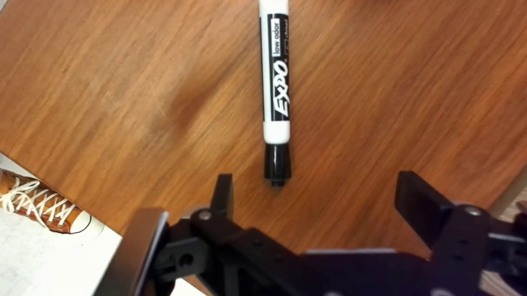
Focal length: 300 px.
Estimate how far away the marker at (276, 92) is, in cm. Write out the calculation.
Actual span ≈ 1.6 cm
Endpoints: (263, 93), (288, 92)
Apparent span = √((288 − 263)² + (93 − 92)²) = 25 px
Depth = focal length × actual span ÷ apparent span = 300 × 1.6 ÷ 25 = 19.2 cm
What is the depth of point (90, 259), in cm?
97.9
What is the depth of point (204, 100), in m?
0.198
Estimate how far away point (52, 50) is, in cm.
19.4
